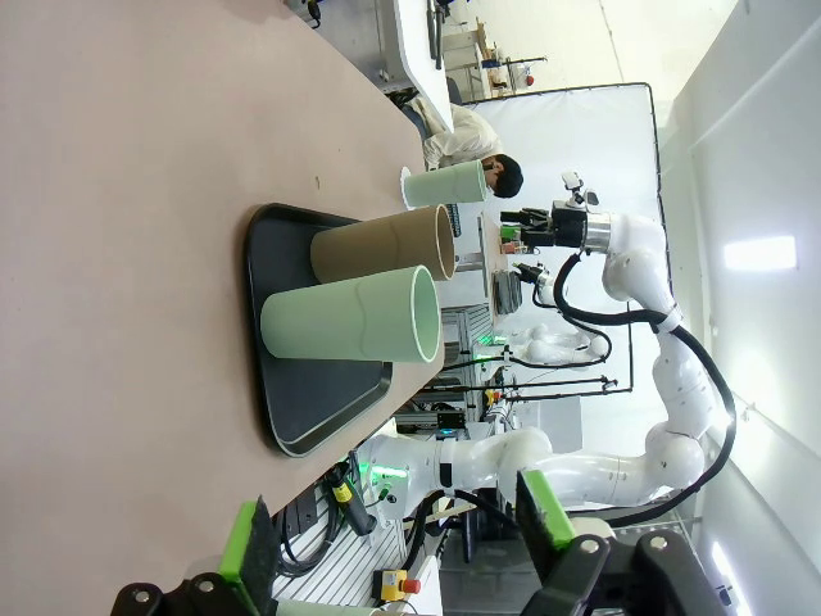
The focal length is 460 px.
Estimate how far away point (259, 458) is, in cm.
41.6
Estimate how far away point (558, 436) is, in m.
2.431
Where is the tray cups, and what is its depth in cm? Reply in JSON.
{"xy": [353, 322], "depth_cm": 39.6}
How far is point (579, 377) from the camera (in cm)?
269.4
